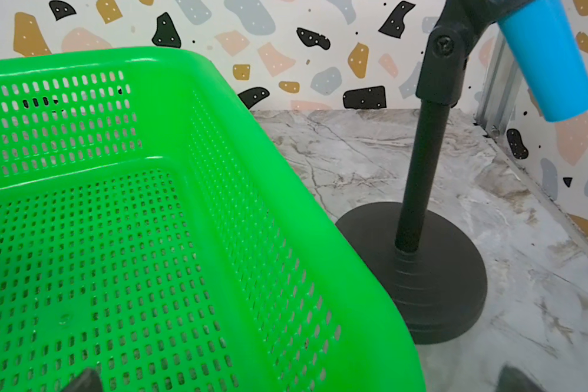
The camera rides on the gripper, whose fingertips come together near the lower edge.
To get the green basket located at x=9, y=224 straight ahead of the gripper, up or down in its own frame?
down
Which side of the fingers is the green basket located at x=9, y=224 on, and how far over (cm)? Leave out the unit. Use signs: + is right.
-22.1
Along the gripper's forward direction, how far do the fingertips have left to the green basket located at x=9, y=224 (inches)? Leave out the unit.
7.6
